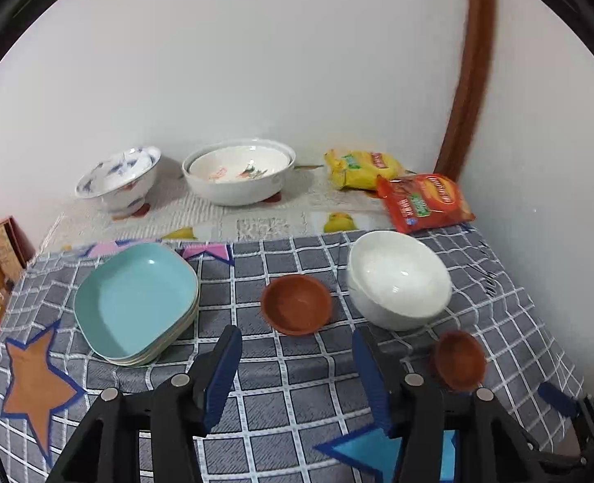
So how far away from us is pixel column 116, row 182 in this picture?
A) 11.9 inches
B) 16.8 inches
B

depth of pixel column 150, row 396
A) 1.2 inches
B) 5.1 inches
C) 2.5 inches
C

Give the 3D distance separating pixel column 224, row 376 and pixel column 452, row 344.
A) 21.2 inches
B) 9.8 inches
B

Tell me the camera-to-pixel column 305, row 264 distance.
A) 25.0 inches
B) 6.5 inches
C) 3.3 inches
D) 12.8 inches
D

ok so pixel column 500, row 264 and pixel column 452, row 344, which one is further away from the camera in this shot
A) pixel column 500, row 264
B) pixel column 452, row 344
A

